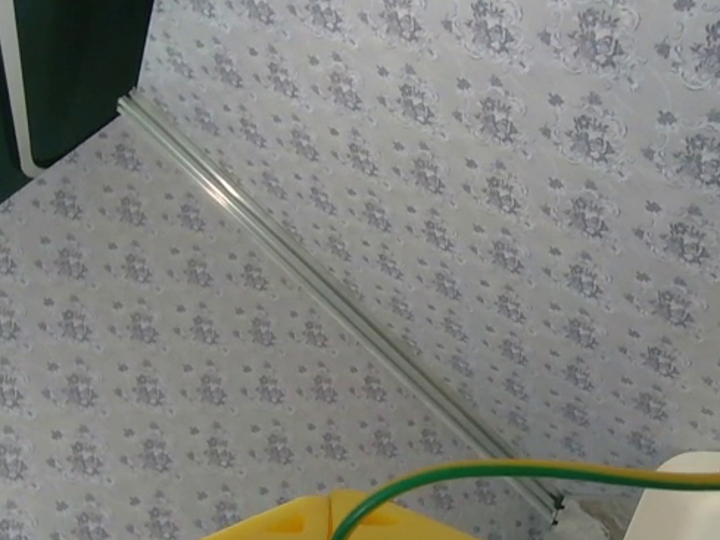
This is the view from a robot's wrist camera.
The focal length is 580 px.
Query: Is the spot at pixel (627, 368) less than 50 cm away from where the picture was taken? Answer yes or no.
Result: No
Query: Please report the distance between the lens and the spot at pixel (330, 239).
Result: 84.1 cm
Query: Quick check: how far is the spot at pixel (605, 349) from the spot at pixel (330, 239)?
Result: 39.1 cm
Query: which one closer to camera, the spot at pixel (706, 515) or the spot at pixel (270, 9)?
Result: The spot at pixel (270, 9)
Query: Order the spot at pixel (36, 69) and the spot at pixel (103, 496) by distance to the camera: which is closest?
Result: The spot at pixel (103, 496)
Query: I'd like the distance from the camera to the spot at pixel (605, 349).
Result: 68.1 cm
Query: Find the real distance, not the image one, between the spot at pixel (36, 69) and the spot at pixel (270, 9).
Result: 292.1 cm
